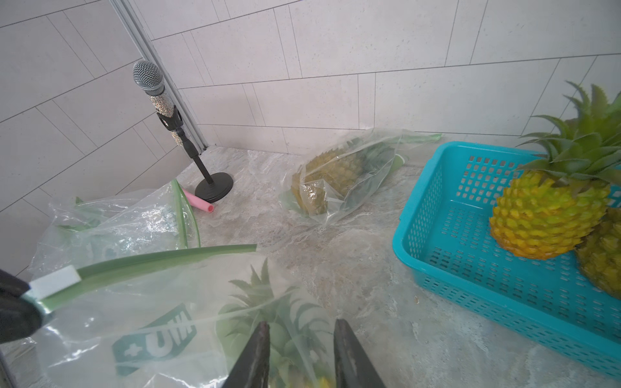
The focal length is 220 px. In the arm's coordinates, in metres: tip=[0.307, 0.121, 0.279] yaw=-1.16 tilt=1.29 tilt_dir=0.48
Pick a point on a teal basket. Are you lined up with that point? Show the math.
Teal basket: pixel (426, 201)
Spot straight below the gripper: below the image
Offset right in the image ≈ 0.165 m
Offset up in the image ≈ 0.229 m
Image right, in the arm's axes = (cos(yaw), sin(yaw)) = (cos(-1.16), sin(-1.16)) = (0.399, -0.917)
Image up, in the arm's axes = (-sin(yaw), cos(yaw)) = (0.917, 0.399)
Move = offset right × image right + offset up × image up = 0.165 × (0.399, -0.917) + 0.229 × (0.917, 0.399) = (0.276, -0.060) m
New position = tip + move = (0.307, 0.121) + (0.276, -0.060) = (0.583, 0.061) m
Distance to move = √(0.276² + (-0.060)²) = 0.282 m
Lined up (within 0.02 m)? 0.282 ≥ 0.02, so no
